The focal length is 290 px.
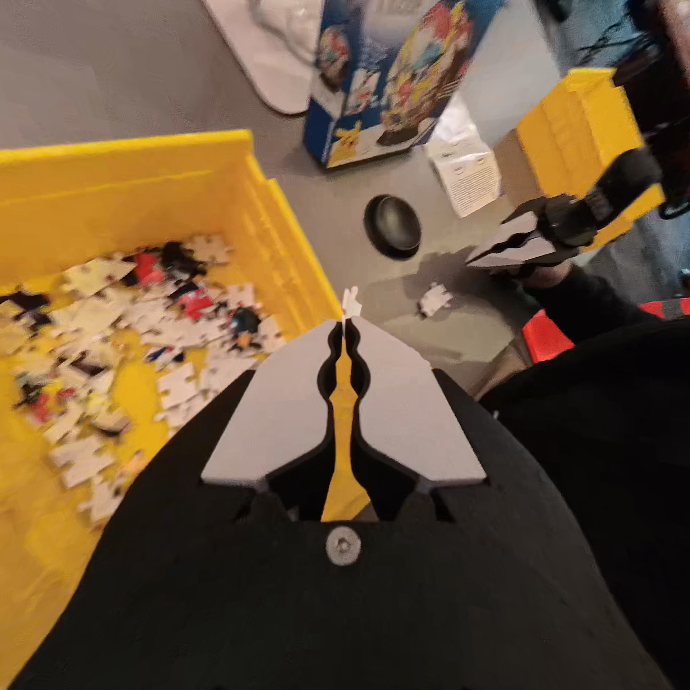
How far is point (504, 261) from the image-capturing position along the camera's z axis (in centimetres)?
36.1

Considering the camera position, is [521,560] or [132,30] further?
[132,30]

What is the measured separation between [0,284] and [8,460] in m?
0.117

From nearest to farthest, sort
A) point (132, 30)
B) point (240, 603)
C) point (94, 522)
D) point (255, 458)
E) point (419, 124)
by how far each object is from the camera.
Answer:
point (240, 603)
point (255, 458)
point (94, 522)
point (132, 30)
point (419, 124)

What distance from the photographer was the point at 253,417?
77 millimetres

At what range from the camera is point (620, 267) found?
8.063ft

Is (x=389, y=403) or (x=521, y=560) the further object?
(x=389, y=403)

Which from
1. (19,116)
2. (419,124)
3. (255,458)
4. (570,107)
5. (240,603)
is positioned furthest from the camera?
(570,107)

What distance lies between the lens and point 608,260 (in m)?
2.371

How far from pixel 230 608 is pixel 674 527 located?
0.281 m

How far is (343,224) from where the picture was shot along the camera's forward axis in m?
0.345

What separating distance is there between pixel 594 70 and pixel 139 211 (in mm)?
786

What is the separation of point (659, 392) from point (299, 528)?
0.328 m

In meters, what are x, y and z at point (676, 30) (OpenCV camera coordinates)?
(1.300, -1.233, 1.135)

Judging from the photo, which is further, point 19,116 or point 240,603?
point 19,116

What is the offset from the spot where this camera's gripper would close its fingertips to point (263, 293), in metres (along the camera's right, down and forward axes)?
(-0.074, -0.037, 0.122)

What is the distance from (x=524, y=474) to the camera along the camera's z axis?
0.210ft

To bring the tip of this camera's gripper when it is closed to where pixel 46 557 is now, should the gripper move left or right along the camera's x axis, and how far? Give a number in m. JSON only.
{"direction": "left", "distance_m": 0.161}

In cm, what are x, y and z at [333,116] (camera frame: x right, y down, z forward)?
(-1.1, -22.7, 28.7)

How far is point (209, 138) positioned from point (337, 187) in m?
0.194

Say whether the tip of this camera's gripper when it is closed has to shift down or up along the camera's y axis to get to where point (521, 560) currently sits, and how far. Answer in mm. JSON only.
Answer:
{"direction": "down", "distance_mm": 48}

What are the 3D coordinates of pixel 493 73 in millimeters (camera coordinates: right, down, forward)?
(287, -527, 561)

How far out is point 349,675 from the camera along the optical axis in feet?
0.121

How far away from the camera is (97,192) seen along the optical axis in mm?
173

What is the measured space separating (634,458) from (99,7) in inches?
23.12

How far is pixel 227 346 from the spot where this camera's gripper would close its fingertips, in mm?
149

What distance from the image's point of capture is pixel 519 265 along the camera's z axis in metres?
0.363
